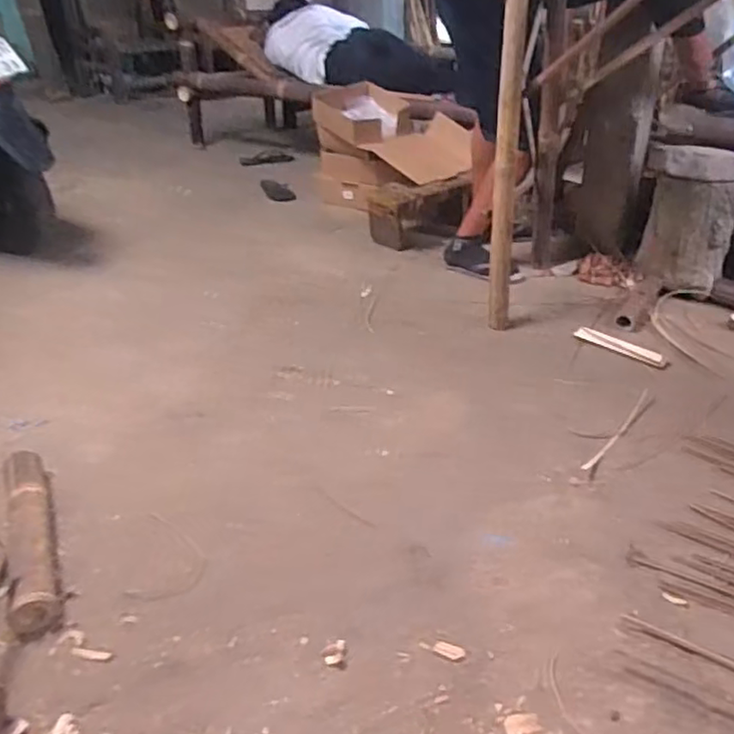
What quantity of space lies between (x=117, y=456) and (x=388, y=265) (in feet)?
3.63

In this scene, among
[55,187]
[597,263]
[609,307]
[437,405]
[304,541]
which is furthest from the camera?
[55,187]

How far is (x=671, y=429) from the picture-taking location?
1.34 metres

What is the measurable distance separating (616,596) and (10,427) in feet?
3.95

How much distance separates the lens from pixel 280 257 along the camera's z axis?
89.24 inches

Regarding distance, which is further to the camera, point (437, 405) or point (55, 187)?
point (55, 187)

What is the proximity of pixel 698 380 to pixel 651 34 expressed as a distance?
0.92 metres

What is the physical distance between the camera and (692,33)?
163.0 centimetres

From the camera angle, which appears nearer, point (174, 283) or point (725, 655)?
point (725, 655)

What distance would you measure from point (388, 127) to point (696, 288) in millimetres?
1275

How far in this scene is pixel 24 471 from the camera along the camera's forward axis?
1.29 m

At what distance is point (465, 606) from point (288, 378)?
746 mm

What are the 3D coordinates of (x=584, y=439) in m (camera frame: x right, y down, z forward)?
(0.447, 0.148, 1.347)

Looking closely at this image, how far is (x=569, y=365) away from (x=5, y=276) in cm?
162.0

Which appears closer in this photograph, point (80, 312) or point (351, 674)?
point (351, 674)

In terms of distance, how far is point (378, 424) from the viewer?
55.19 inches

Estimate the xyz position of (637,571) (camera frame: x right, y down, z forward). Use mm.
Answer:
(431, 323, 1050)

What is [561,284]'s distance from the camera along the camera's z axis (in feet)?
6.49

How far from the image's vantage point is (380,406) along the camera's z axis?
4.782 feet

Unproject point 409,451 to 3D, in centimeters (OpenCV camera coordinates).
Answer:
(8.8, 16.3, 132.9)

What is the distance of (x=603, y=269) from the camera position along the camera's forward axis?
2.01 m

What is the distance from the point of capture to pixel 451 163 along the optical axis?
8.178 feet

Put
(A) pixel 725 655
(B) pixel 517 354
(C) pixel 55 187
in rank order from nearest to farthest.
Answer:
(A) pixel 725 655, (B) pixel 517 354, (C) pixel 55 187
